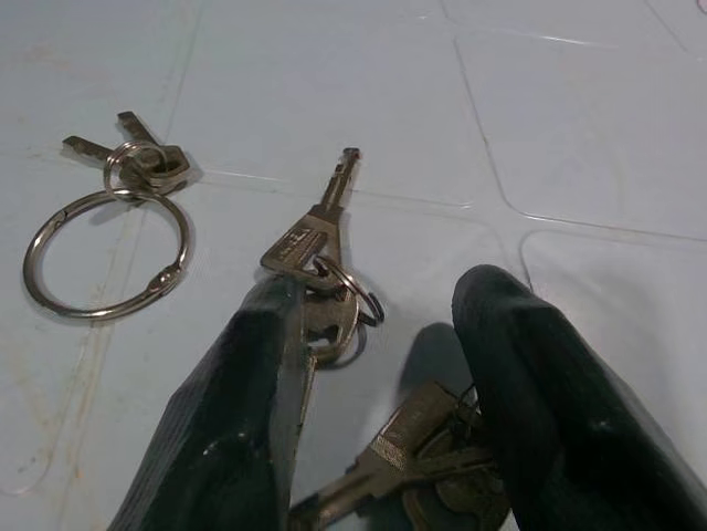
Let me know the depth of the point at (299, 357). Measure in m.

0.099 meters

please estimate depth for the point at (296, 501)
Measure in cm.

8.9 centimeters

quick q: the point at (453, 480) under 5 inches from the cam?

yes

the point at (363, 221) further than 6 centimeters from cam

yes

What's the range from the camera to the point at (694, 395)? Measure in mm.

107 millimeters

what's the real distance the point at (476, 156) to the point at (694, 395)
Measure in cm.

8.9 centimeters

